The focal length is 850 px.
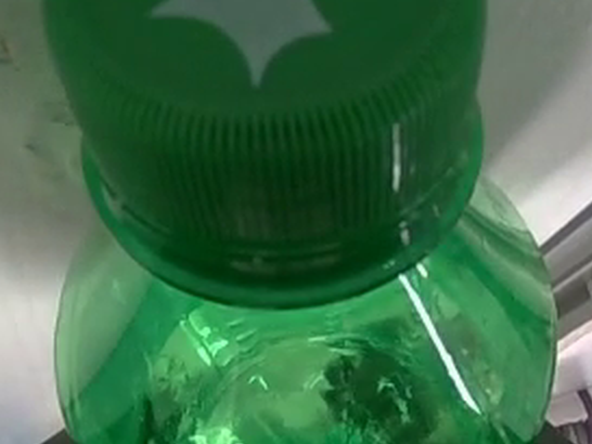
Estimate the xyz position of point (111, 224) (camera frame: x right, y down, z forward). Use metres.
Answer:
(-0.017, 0.000, 0.083)

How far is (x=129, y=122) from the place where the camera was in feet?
0.213

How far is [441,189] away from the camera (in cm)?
7.8

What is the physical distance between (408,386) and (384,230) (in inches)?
1.05

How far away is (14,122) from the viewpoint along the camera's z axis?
9.5 centimetres

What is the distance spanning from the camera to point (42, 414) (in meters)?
0.226

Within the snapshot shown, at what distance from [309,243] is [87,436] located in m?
0.047

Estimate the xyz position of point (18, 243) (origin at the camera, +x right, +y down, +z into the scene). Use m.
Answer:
(-0.039, 0.003, 0.123)

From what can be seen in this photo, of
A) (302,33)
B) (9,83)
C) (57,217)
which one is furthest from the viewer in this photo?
(57,217)

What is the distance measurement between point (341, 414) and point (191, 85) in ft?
0.148

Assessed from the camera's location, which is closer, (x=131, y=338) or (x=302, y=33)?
(x=302, y=33)

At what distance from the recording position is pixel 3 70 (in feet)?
0.282

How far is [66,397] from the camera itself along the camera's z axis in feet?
0.356

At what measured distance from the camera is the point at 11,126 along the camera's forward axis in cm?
9.5

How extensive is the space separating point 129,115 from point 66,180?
48 millimetres

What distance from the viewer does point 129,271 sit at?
0.096 metres

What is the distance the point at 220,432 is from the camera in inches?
3.73

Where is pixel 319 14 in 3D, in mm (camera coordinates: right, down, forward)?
(2, -15, 65)

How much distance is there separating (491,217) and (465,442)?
0.027m

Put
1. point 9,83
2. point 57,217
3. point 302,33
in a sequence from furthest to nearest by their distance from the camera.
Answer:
1. point 57,217
2. point 9,83
3. point 302,33

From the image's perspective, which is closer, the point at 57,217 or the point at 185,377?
the point at 185,377

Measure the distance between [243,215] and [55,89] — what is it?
0.105 ft

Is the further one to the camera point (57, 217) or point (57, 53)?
point (57, 217)
